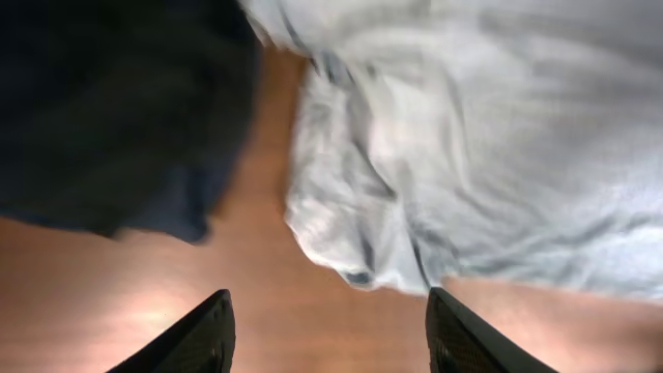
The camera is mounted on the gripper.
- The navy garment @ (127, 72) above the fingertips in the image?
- yes
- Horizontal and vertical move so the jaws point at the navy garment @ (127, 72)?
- left 15.0 cm and up 4.0 cm
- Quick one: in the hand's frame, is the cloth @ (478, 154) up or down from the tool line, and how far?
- down 5.1 cm
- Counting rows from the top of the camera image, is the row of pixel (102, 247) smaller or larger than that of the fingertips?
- smaller
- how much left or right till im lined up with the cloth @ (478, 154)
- right 15.1 cm
